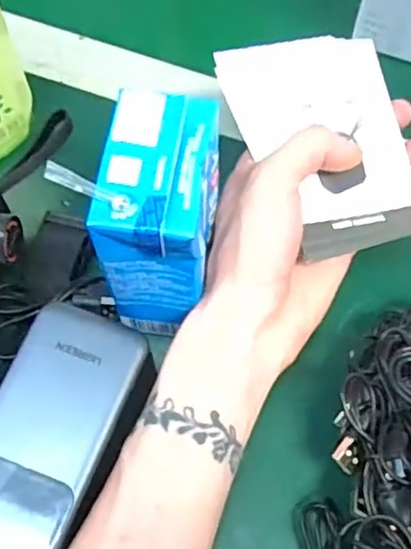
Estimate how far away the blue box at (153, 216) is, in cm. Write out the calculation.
Opposite edges: (171, 94), (133, 327)
Actual span ~ 10.6 cm
Span in pixels = sqrt((171 - 133)**2 + (327 - 94)**2) = 236 px
Focal length ~ 630 px
Depth = focal length * actual span / span in pixels = 630 * 10.6 / 236 = 28.3 cm
